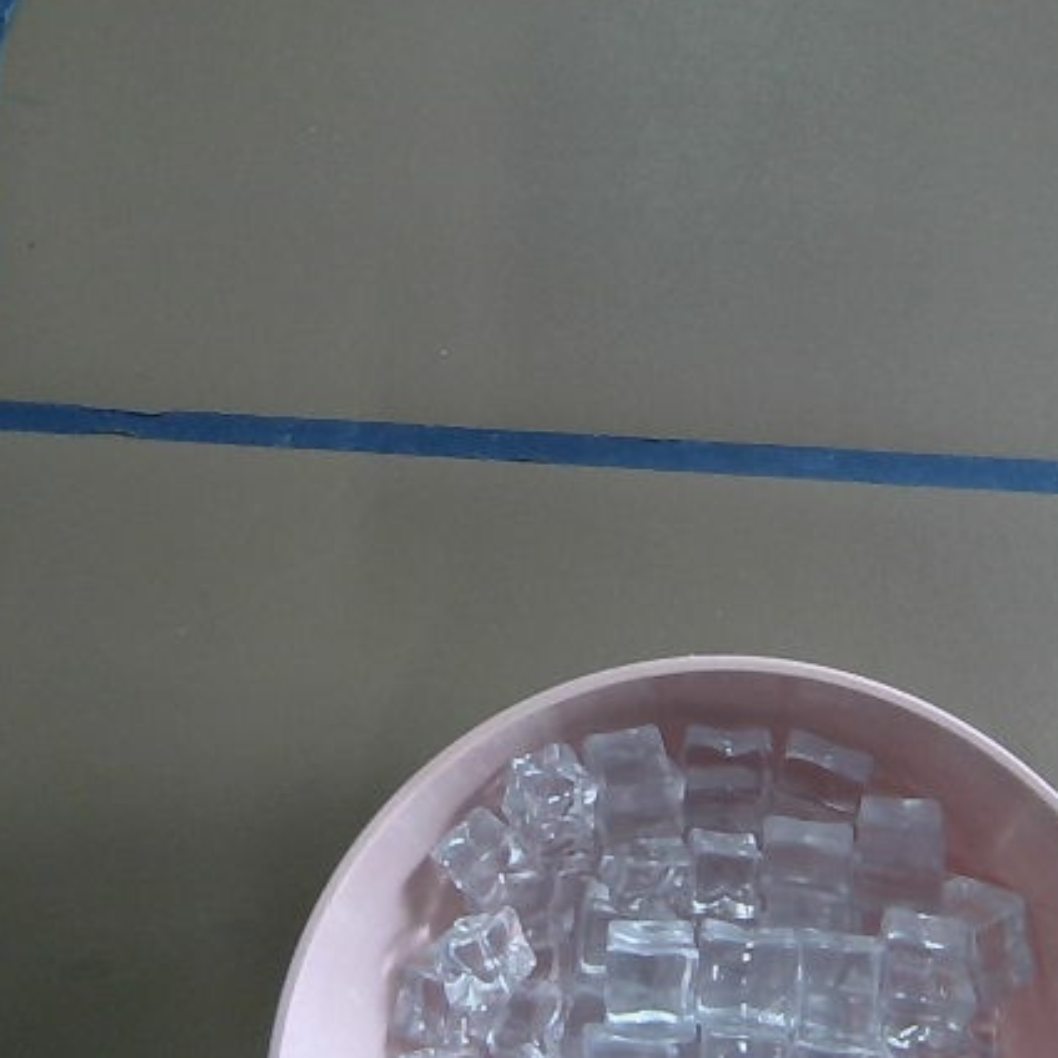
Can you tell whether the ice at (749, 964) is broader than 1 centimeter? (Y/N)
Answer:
Y
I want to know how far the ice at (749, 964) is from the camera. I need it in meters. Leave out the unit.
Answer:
0.291
